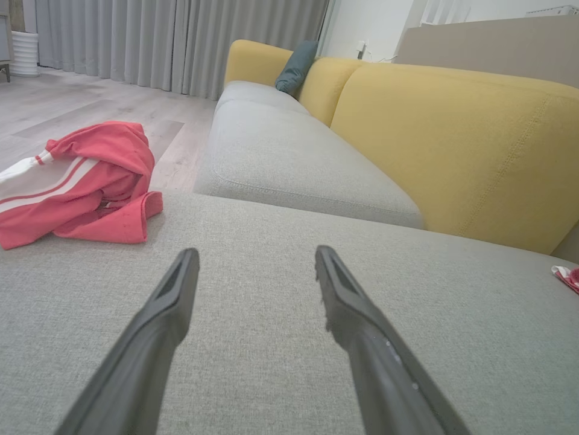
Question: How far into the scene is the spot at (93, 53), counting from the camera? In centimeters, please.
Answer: about 305.6 centimeters

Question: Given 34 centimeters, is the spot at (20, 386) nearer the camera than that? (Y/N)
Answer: Y

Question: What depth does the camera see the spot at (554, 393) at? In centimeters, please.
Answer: about 26.9 centimeters

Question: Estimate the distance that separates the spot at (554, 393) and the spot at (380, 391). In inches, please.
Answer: about 12.8 inches

